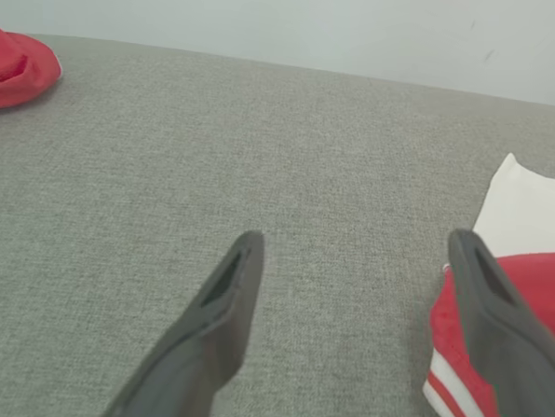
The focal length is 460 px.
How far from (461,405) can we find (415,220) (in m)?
0.11

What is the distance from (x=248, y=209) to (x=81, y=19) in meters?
0.50

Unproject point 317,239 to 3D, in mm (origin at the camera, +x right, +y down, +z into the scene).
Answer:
(21, 16, 231)

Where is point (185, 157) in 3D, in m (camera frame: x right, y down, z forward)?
(-0.053, -0.030, 0.283)

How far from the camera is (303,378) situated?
17.6 cm

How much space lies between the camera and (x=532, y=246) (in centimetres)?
23.2

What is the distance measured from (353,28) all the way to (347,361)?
51.2 centimetres

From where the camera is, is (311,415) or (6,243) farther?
(6,243)

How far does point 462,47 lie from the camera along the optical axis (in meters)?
0.59

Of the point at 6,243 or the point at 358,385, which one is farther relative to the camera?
the point at 6,243

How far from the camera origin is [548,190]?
0.897ft

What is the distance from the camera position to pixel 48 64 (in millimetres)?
339

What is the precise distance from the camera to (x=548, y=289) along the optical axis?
0.542 feet

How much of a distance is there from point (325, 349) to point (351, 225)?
0.08m

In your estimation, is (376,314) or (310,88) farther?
(310,88)

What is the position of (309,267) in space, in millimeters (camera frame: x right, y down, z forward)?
(16, 28, 217)

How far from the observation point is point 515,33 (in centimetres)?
57.0

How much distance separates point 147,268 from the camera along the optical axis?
8.47 inches

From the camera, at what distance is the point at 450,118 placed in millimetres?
361

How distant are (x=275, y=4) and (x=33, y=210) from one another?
0.45 metres

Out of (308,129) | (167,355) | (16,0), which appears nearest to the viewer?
(167,355)

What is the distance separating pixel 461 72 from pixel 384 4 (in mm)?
142

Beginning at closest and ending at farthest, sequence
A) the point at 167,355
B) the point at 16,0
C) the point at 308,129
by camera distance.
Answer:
the point at 167,355 < the point at 308,129 < the point at 16,0
